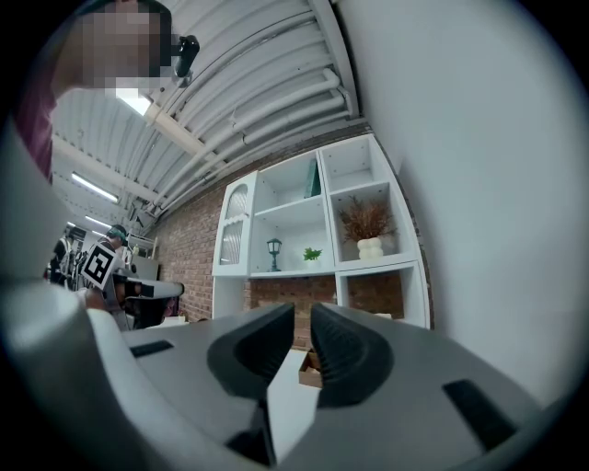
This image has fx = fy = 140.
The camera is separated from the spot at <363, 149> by 673 millimetres.
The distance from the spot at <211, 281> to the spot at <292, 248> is 971 millimetres.
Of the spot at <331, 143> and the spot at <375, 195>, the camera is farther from the spot at <331, 143>.
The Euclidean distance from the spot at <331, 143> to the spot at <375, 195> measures 886 millimetres.
